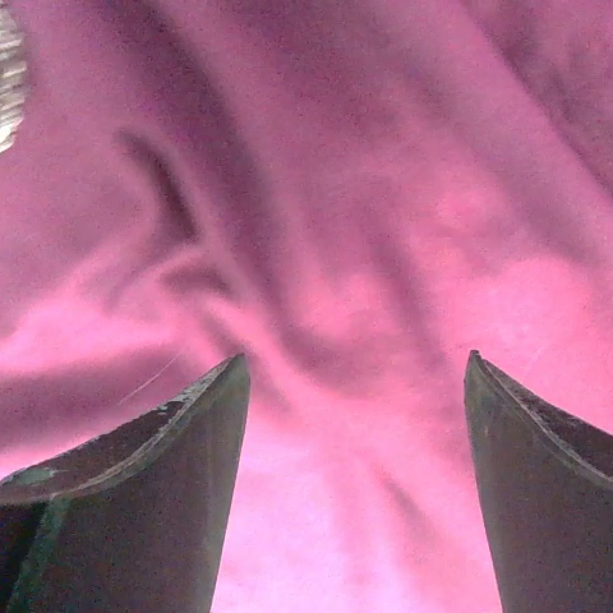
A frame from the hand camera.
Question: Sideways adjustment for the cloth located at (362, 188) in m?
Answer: 0.002 meters to the right

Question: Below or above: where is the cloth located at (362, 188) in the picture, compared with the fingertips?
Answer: above

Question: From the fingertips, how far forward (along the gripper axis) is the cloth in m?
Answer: 0.042 meters

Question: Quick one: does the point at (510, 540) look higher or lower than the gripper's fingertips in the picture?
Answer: lower

